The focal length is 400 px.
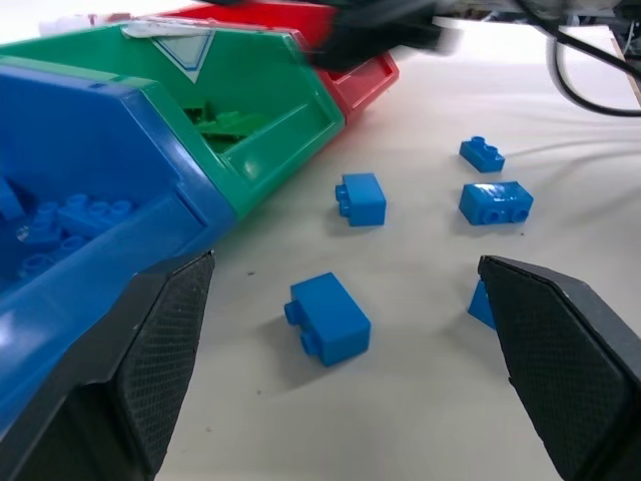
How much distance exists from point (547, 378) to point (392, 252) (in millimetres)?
129

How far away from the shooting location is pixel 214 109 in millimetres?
294

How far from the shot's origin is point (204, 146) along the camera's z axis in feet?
0.561

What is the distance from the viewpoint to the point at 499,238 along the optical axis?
208 mm

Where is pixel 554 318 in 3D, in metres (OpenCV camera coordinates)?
(0.044, 0.014, 0.072)

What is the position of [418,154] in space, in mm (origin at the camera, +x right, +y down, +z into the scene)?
(71, -63, 284)

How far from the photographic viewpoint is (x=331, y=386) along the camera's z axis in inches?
5.57

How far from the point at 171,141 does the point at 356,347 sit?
0.110 m

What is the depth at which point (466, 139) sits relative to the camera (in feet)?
0.994

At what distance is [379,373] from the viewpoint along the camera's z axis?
0.145 metres

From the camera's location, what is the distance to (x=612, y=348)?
61 mm

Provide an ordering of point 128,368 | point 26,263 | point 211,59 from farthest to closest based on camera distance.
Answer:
point 211,59 > point 26,263 > point 128,368

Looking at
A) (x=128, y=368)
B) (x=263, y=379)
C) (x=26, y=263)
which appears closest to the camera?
(x=128, y=368)

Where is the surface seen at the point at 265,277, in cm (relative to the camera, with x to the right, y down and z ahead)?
(-2.5, 1.6, 18.6)

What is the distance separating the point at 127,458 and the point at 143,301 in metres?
0.025

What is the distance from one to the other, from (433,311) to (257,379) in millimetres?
78

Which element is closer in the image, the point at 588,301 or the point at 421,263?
the point at 588,301

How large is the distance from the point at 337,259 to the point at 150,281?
128mm

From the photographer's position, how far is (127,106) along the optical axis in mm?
153

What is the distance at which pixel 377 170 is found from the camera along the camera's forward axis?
0.266 m

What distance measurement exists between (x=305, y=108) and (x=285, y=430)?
0.593 feet

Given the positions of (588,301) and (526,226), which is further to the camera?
(526,226)
